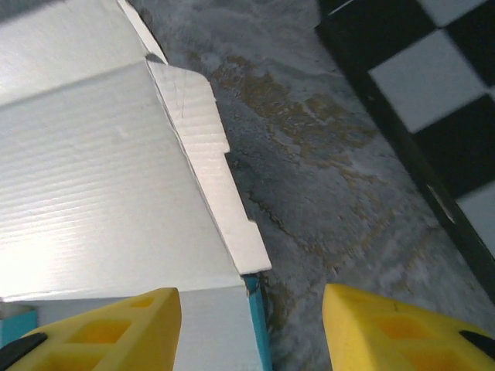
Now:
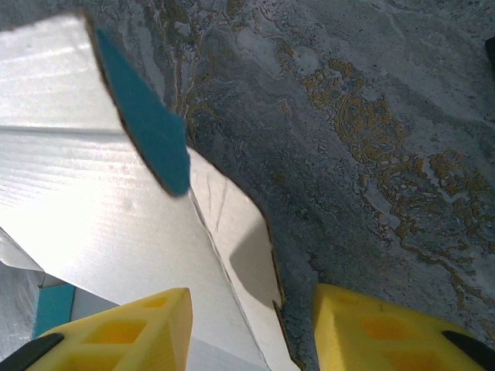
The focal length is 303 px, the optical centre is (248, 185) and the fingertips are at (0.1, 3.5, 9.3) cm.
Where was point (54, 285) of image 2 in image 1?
[16, 314]
